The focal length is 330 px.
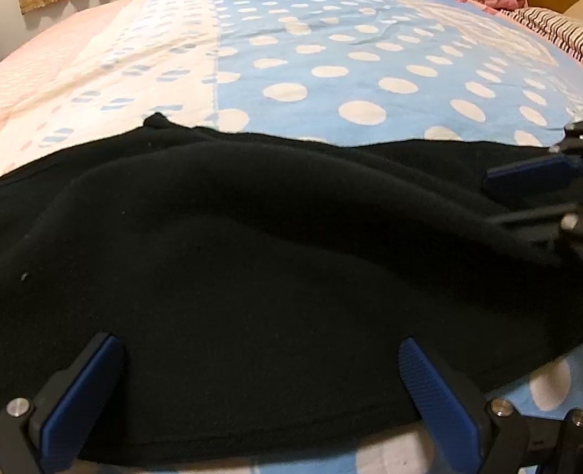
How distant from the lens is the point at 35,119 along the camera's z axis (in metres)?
0.218

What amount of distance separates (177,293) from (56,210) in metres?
0.067

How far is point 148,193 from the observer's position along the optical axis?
4.70 inches

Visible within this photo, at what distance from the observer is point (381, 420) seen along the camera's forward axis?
9.0cm

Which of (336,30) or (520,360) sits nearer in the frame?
(520,360)

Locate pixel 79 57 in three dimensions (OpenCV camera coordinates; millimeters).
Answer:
(-289, -257, 339)

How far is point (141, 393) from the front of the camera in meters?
0.088

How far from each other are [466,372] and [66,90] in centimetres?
38.3

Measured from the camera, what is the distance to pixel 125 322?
9.9 cm

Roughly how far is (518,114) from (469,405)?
0.843 ft

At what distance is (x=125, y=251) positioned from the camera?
111mm

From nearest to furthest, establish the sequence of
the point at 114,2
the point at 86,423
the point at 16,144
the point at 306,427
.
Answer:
the point at 86,423 < the point at 306,427 < the point at 16,144 < the point at 114,2

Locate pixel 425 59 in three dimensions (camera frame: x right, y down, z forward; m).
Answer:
(0.139, -0.177, 0.277)

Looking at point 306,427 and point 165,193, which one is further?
point 165,193

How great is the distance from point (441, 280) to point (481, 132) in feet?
0.448

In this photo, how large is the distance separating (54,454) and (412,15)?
0.633 metres

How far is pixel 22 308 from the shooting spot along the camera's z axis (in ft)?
0.303

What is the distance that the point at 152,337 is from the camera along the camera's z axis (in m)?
0.097

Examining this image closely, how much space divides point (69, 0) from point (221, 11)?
1903mm

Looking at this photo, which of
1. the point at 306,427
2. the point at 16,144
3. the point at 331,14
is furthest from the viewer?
the point at 331,14

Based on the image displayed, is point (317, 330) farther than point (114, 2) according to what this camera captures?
No

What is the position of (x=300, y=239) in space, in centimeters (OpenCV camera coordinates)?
(0.3, 0.1, 12.0)

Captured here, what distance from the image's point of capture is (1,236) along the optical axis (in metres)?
0.113
